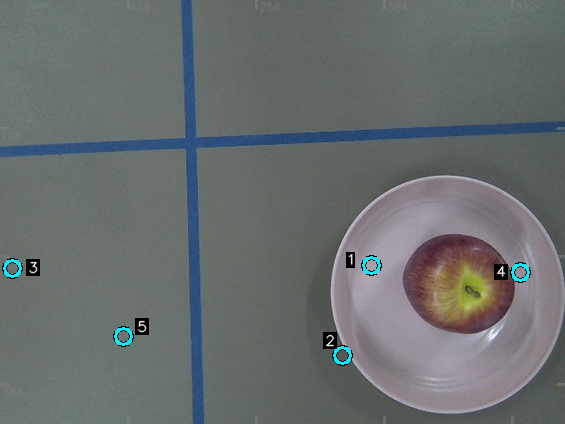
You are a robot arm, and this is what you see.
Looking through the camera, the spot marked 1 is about 14.7 inches away.
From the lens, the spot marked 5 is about 14.8 inches away.
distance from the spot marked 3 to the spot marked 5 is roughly 4.8 inches
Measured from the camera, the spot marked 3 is 15.0 inches away.
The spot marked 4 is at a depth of 14.5 inches.
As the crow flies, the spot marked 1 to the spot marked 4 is 5.3 inches.
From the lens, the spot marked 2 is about 14.7 inches away.
